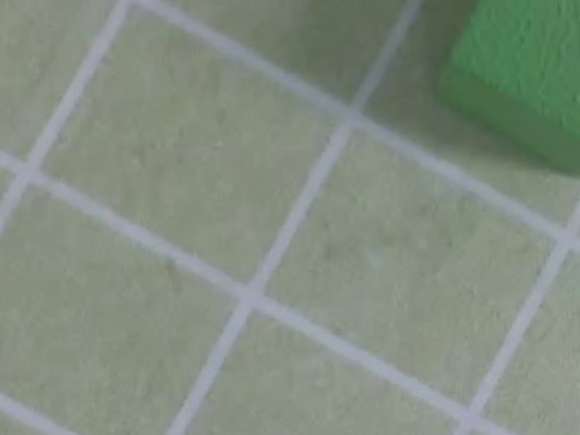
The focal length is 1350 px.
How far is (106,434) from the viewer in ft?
0.86

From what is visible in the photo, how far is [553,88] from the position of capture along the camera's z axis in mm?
230

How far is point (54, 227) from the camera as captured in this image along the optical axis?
26.5cm

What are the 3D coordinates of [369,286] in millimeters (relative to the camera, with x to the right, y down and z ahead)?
(16, 13, 263)

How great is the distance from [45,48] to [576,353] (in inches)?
4.67

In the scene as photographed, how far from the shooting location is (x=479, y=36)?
231 mm

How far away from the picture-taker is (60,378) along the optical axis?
0.26m

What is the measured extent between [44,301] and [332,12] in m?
0.08

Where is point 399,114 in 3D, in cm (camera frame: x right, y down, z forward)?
(2.2, -2.0, 26.6)

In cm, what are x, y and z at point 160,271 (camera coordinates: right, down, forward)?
(-2.5, 1.0, 26.4)

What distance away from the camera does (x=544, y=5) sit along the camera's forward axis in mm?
231

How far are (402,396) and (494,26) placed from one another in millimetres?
75

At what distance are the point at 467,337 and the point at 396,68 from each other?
5.5cm

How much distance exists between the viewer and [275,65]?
0.27 meters

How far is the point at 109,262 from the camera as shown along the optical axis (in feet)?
0.87

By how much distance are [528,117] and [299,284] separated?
57 millimetres

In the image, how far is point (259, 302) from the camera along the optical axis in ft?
0.86

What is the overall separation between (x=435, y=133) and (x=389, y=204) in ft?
0.05
